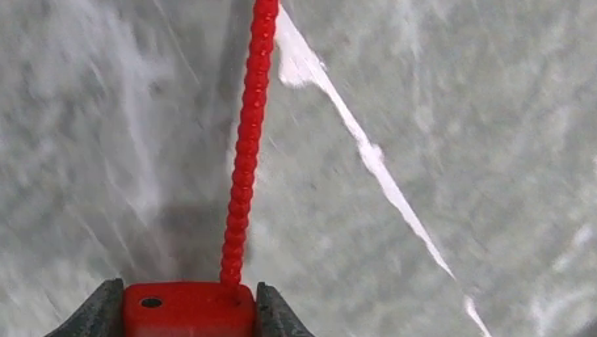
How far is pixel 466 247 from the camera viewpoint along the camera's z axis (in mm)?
180

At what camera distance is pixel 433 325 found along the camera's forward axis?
19.1 centimetres

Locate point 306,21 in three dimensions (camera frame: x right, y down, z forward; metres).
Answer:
(0.001, -0.034, 0.138)

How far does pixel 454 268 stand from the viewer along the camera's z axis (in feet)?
0.599

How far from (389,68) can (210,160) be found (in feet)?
0.164

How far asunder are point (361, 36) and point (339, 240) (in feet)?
0.187

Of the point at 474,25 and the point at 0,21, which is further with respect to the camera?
the point at 474,25

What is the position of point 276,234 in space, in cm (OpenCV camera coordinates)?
(-0.7, 1.8, 15.8)

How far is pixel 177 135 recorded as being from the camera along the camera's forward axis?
5.46 inches

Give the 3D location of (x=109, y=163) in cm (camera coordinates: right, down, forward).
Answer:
(-4.7, -0.1, 13.6)

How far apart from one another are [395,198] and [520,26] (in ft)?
0.173

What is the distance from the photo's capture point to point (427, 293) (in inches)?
7.22

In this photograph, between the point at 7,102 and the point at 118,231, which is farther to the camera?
the point at 118,231

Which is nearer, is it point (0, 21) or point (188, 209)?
point (0, 21)

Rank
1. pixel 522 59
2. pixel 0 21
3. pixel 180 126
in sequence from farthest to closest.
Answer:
pixel 522 59 > pixel 180 126 > pixel 0 21

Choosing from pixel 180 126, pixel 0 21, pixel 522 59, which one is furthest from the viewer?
pixel 522 59

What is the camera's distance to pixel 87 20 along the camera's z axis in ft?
0.401

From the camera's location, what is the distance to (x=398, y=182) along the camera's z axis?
0.164 m

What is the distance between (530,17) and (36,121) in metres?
0.124

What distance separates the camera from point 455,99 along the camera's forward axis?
0.158 meters

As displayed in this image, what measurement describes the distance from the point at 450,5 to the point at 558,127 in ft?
0.170

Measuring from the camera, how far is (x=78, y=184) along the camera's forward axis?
0.136 metres

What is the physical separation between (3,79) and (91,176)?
30 millimetres
